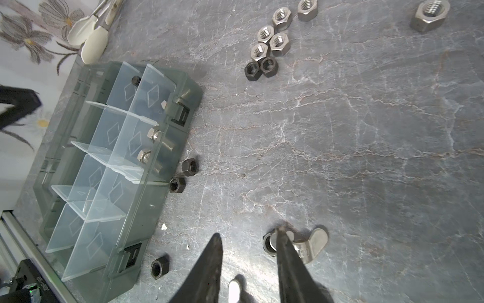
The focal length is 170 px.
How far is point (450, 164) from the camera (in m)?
0.14
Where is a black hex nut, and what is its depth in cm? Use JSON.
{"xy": [252, 71], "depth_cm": 23.9}
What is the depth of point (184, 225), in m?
0.23
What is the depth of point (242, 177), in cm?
21.5
